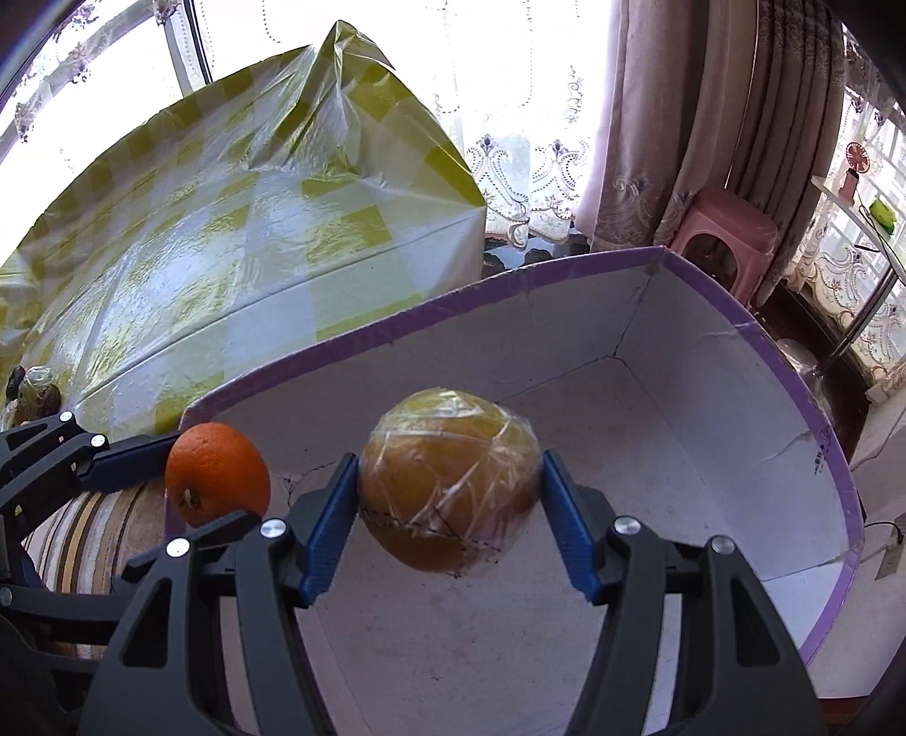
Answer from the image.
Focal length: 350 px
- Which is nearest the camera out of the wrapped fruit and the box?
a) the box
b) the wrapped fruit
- b
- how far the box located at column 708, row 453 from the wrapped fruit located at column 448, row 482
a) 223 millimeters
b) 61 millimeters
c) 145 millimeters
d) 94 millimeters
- a
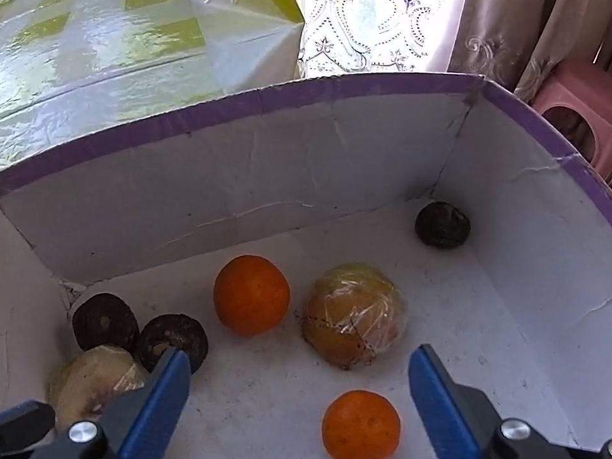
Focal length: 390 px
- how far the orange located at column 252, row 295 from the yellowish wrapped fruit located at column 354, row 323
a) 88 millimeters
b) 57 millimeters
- b
